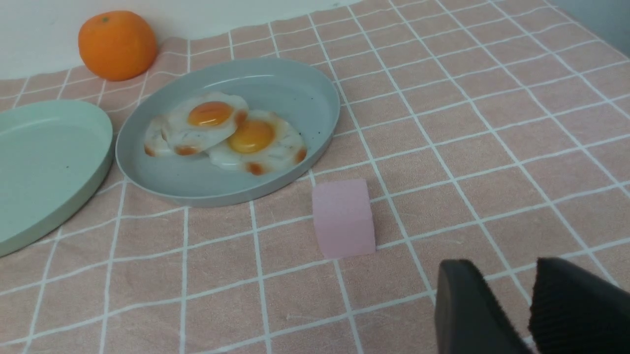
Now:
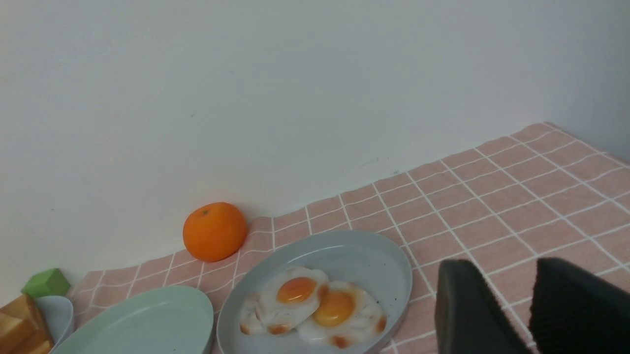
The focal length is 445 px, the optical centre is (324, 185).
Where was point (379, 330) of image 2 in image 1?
[298, 160]
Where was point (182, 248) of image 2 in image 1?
[79, 63]
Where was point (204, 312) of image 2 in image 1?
[102, 130]
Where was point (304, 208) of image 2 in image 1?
[227, 33]
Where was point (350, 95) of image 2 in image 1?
out of view
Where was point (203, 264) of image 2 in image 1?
[104, 82]
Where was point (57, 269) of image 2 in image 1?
out of view
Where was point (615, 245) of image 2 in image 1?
[547, 96]
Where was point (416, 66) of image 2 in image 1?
out of view
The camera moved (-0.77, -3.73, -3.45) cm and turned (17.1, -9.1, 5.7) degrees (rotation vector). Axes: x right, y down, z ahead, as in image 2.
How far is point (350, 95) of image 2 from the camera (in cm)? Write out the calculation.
In image 1: out of view, so can't triangulate
Depth by eye: about 54.4 cm
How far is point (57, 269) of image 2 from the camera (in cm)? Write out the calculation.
In image 1: out of view, so can't triangulate
Depth by eye: about 60.3 cm
